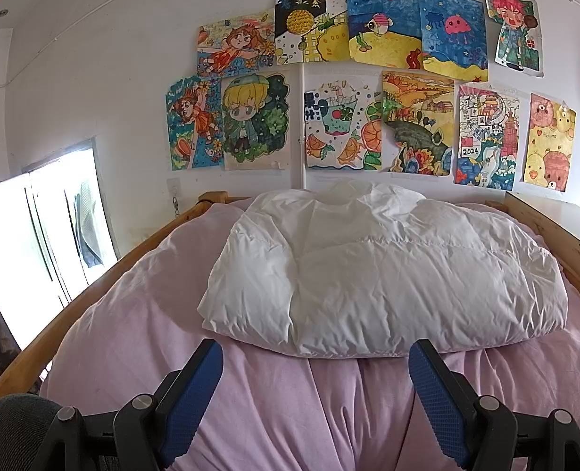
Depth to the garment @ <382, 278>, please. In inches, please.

7.4 inches

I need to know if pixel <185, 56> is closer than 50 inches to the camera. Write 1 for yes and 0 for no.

1

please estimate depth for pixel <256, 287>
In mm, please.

208 millimetres

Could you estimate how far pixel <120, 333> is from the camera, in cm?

20.1 centimetres

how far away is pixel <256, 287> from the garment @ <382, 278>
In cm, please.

9.0 centimetres

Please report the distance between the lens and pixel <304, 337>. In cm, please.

18.8 centimetres

